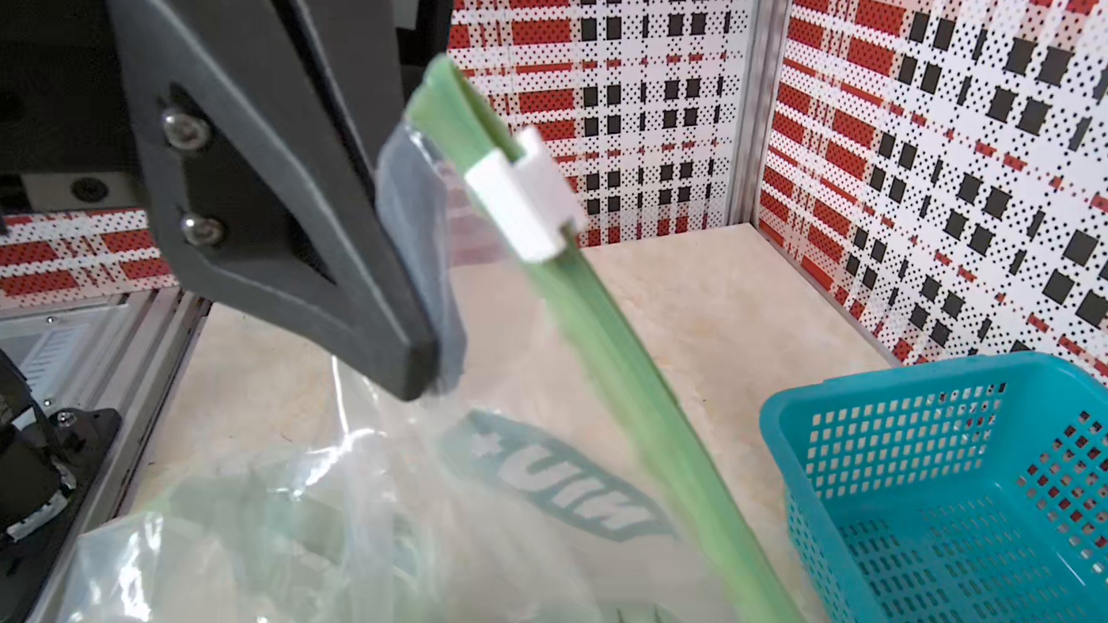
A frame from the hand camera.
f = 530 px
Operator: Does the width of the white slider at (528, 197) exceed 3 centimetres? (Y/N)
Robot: N.
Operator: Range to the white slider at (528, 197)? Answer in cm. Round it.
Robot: 8 centimetres.
